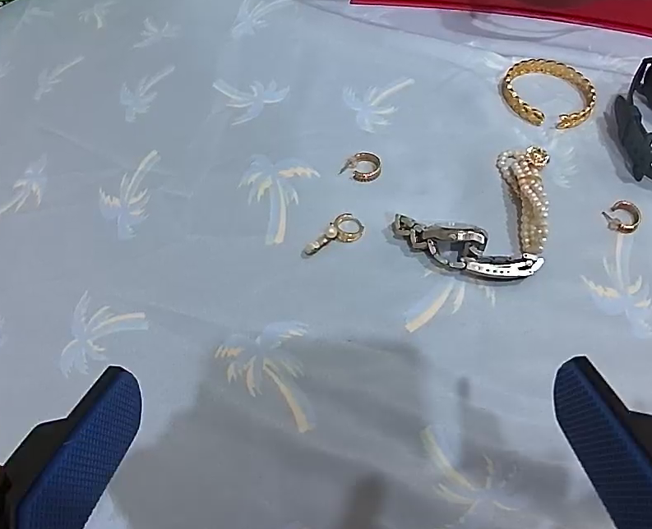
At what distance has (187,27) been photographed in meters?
0.352

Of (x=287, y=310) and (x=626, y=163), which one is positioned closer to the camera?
(x=287, y=310)

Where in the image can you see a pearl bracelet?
(524,198)

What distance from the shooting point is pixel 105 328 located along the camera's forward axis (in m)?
0.231

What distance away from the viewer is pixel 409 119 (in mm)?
277

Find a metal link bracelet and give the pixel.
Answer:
[463, 247]

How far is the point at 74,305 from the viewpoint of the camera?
239mm

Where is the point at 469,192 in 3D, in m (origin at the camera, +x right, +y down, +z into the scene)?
(0.073, -0.036, 0.248)

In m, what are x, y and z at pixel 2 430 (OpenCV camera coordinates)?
(-0.162, 0.087, 0.208)

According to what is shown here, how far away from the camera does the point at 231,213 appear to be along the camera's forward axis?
257 millimetres

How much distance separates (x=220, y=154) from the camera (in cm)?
27.8

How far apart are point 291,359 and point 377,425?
0.047 m

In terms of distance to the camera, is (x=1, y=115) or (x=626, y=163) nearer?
(x=626, y=163)

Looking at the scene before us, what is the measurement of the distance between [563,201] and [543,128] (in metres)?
0.053

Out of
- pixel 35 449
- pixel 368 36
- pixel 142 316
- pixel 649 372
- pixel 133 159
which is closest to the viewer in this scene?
pixel 35 449

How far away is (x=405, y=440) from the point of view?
193 mm

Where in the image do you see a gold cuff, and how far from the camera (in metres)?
(549, 91), 0.279 metres

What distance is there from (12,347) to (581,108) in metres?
0.354

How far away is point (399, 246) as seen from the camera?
0.237 meters

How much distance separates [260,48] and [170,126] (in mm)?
87
